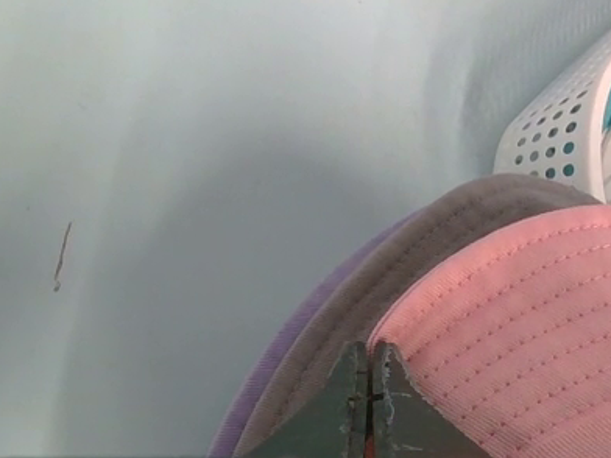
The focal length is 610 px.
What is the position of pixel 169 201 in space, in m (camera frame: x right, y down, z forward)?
(-0.056, -0.011, 0.262)

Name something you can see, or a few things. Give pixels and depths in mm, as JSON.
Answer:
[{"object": "lavender hat", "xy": [324, 317], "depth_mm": 150}]

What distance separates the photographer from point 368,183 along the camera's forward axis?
0.324 m

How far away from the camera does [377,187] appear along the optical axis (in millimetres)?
329

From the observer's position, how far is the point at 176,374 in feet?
0.843

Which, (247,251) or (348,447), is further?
(247,251)

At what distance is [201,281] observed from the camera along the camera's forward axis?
0.267 meters

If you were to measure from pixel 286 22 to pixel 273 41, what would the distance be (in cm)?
1.3

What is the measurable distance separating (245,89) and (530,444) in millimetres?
210

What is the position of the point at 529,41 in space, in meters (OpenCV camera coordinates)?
(0.155, -0.130, 0.418)

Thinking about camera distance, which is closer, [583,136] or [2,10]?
[2,10]

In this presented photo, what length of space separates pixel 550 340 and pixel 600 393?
1.6 cm

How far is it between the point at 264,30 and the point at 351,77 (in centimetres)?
5.3

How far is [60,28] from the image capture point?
0.245 m

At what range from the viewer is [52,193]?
23.7 cm

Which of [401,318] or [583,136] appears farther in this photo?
[583,136]

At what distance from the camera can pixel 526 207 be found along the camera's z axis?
0.163 m

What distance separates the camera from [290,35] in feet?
0.998
